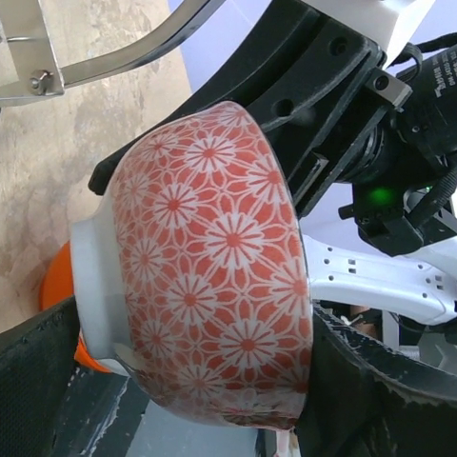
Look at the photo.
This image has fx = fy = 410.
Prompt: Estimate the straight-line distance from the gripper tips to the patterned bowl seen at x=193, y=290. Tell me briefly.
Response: The patterned bowl seen at x=193, y=290 sits 5.3 cm from the gripper's fingertips.

